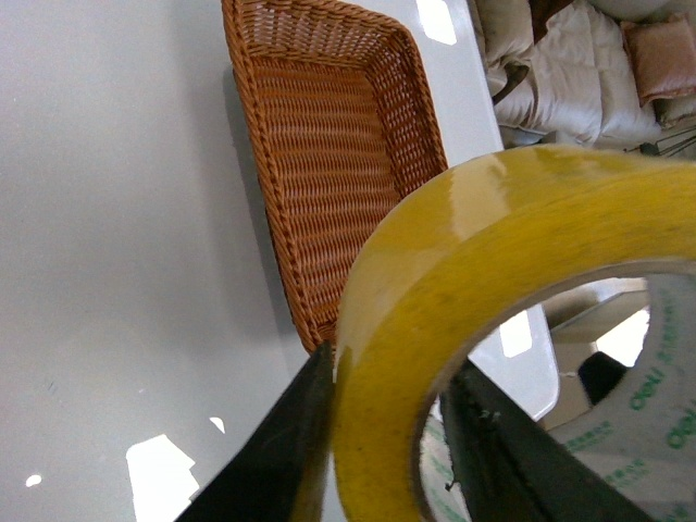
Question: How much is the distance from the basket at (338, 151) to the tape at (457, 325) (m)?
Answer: 0.418 m or so.

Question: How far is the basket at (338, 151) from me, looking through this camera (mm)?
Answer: The camera is 467 mm from the basket at (338, 151).

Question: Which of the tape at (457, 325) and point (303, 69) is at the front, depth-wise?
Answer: The tape at (457, 325) is closer.

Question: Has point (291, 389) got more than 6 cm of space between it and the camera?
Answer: Yes.

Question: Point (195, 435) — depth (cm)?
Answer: The depth is 32.9 cm.

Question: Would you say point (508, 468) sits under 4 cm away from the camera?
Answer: No.

